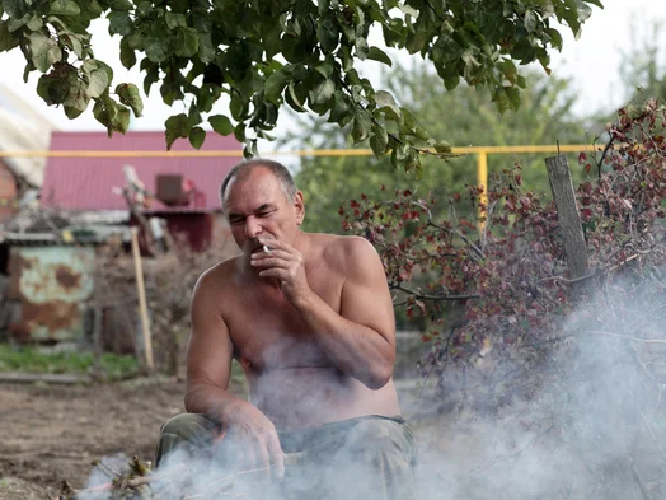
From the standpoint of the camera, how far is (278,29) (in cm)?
317

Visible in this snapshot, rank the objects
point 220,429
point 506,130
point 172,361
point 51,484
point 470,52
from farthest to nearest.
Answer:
1. point 506,130
2. point 172,361
3. point 51,484
4. point 470,52
5. point 220,429

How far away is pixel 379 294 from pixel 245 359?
0.56 m

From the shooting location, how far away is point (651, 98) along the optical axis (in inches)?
143

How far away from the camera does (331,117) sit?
3.15 m

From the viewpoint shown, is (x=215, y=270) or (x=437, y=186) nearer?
(x=215, y=270)

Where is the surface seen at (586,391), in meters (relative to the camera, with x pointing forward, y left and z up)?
(3.59, -0.94, -0.52)

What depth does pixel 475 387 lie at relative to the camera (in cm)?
403

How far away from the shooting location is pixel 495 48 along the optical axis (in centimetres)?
388

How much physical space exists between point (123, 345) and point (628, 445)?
8450mm

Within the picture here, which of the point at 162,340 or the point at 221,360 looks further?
the point at 162,340

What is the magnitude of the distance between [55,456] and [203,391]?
3567mm

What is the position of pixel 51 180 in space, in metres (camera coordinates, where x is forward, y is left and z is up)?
(15.52, 4.53, 1.12)

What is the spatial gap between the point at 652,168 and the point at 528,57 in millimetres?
651

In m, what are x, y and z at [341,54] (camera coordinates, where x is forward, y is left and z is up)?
(3.19, -0.03, 0.65)

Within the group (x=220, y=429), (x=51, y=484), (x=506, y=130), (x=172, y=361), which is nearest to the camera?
(x=220, y=429)

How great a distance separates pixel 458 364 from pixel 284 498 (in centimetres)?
133

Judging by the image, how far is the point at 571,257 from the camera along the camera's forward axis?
140 inches

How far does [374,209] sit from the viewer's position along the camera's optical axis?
4385 mm

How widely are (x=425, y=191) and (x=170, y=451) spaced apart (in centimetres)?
867

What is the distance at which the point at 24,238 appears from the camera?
11610mm

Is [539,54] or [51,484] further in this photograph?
[51,484]

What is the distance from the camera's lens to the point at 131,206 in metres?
10.6
